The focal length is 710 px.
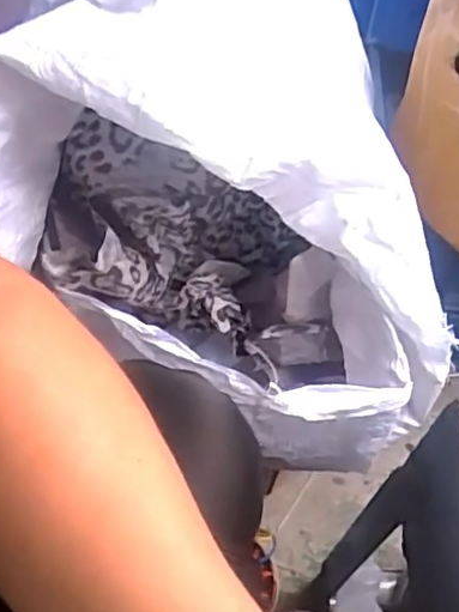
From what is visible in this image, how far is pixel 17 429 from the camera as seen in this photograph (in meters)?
0.272

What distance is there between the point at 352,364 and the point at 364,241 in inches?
4.52

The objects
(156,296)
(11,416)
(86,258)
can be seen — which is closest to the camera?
(11,416)

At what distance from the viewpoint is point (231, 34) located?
848 millimetres

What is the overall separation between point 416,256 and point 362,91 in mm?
217

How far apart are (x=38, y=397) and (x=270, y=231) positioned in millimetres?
418

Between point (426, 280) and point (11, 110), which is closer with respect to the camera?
point (11, 110)

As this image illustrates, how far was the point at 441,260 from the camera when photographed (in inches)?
31.20

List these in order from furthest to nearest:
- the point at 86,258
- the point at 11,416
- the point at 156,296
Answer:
the point at 156,296, the point at 86,258, the point at 11,416

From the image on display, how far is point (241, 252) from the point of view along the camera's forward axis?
0.696m

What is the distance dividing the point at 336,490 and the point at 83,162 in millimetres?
483

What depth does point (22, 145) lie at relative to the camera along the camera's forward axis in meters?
0.546

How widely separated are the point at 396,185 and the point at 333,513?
16.41 inches

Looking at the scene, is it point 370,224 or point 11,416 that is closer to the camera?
point 11,416

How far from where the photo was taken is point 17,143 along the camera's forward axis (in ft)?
1.766

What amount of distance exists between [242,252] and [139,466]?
0.433 metres

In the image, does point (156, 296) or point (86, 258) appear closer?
point (86, 258)

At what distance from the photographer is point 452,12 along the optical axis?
61.4 cm

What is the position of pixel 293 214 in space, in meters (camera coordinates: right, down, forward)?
(0.050, -0.070, 0.565)

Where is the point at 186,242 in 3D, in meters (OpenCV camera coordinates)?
(-0.039, -0.056, 0.646)

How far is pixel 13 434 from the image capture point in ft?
0.889

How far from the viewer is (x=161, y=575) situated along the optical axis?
24.7 cm

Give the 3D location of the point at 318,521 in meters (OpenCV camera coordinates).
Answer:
(0.101, 0.249, 0.805)
